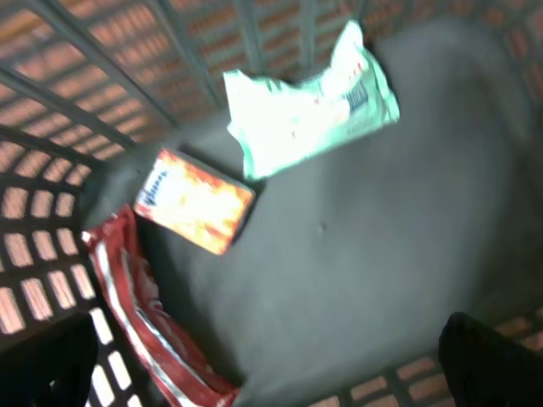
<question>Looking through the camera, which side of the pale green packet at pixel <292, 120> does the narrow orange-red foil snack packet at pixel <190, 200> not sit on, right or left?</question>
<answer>right</answer>
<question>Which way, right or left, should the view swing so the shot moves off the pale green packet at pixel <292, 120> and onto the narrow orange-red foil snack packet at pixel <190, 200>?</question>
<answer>left</answer>
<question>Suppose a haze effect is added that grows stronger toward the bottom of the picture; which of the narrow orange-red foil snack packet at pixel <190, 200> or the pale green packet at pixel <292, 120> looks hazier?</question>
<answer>the narrow orange-red foil snack packet</answer>
